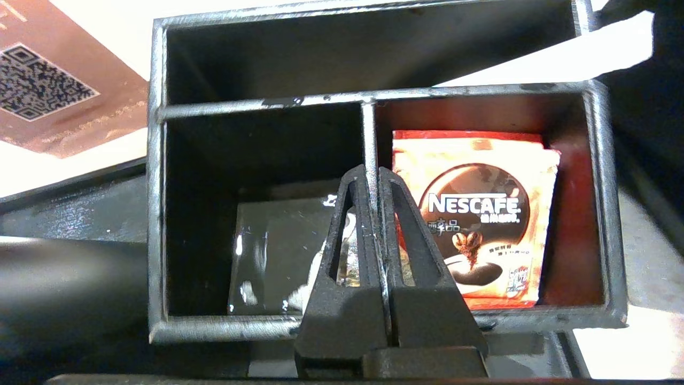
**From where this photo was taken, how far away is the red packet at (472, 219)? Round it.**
15 centimeters.

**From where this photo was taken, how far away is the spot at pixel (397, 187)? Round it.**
13 centimeters.

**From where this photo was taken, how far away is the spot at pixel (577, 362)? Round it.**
18 centimeters.

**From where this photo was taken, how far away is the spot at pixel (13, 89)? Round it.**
18 centimeters.

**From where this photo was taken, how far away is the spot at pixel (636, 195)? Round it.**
20 centimeters.

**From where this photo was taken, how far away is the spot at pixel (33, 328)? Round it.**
9 centimeters.

